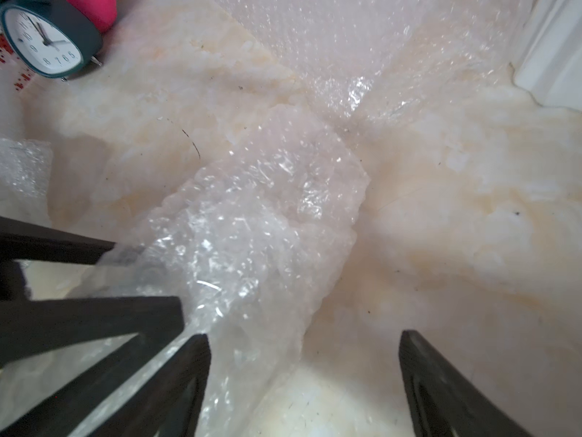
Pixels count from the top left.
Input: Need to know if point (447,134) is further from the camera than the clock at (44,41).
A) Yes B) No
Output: B)
